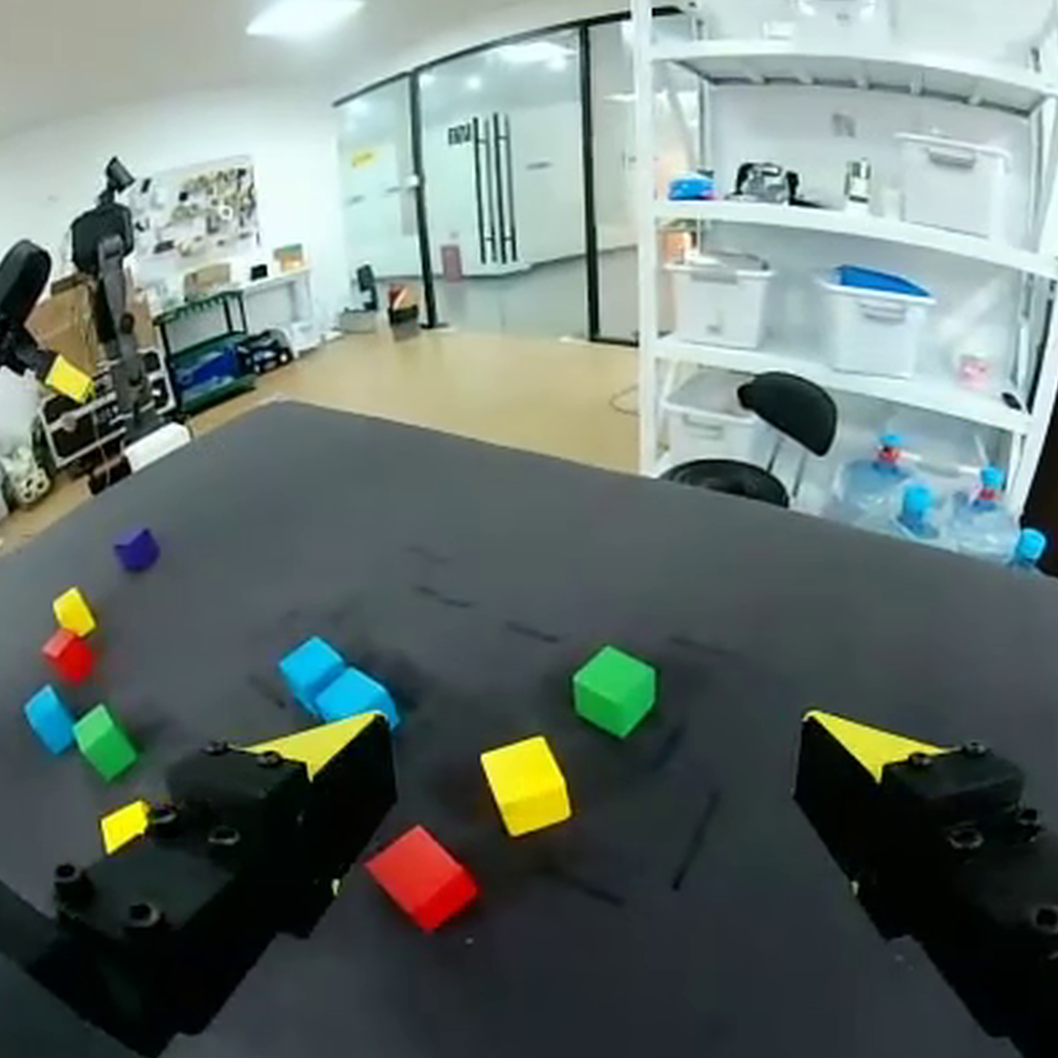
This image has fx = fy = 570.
the green cube at (x=613, y=690) span across	44 mm
farther item, the green cube at (x=613, y=690) vs the red cube at (x=423, y=874)	The green cube
viewer distance to the yellow cube at (x=524, y=781)	220 mm
